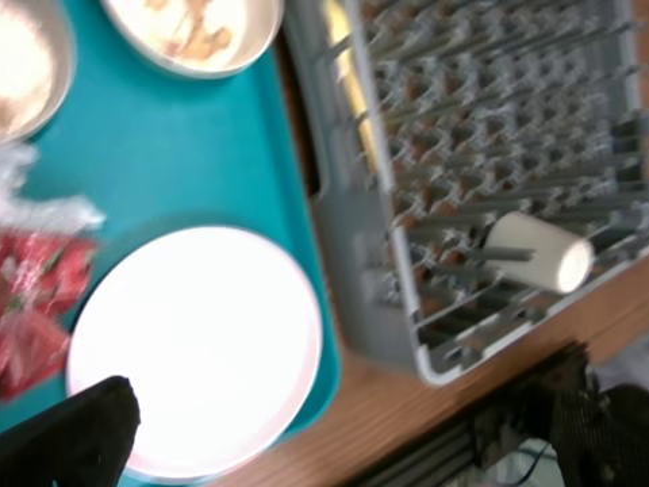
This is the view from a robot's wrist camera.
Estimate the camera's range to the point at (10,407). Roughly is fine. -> around 29 centimeters
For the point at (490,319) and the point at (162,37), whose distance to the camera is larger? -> the point at (490,319)
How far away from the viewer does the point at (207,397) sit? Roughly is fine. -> around 35 centimeters
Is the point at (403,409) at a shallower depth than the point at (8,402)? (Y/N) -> N
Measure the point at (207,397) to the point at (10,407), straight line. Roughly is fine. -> around 13 centimeters
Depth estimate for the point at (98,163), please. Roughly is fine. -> around 31 centimeters
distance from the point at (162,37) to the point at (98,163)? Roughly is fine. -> around 10 centimeters
